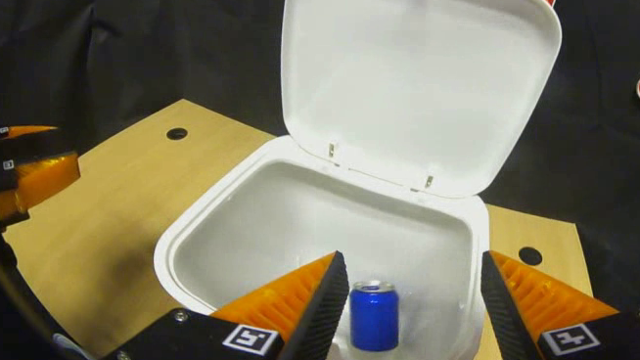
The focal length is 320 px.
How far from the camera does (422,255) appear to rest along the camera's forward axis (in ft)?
0.930

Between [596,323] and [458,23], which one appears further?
[458,23]

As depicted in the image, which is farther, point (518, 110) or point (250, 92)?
point (250, 92)

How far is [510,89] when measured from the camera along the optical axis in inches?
6.37

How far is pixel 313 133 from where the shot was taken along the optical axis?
0.857 ft

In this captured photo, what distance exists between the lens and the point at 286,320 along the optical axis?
4.11 inches

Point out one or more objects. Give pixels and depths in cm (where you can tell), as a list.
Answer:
- small blue pop can (374,316)
- white plastic desktop garbage bin (274,234): 31.6 cm

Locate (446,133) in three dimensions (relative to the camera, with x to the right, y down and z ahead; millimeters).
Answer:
(90, -37, 207)

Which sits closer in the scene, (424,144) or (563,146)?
(424,144)

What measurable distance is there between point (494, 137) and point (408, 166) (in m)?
0.075

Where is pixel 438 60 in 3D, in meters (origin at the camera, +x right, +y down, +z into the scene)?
(0.073, -0.085, 0.172)

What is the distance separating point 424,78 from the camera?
0.612ft

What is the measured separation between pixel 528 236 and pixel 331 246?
44.2 cm

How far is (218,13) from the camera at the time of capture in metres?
0.515

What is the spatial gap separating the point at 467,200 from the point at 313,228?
16.3 centimetres

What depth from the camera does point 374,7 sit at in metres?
0.166

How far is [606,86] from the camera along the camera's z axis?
27.4 cm

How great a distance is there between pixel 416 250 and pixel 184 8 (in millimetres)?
682
